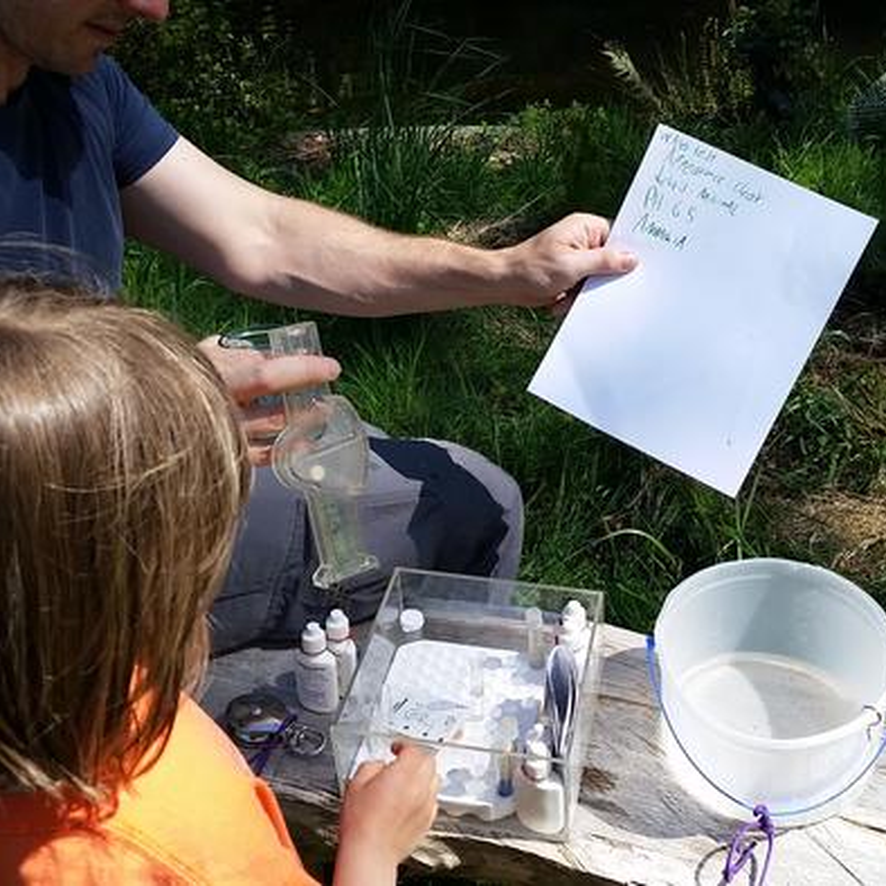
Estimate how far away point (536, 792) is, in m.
1.411
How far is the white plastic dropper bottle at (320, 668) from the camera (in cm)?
156.3
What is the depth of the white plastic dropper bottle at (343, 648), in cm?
159.7
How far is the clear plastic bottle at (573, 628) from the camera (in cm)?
159.6
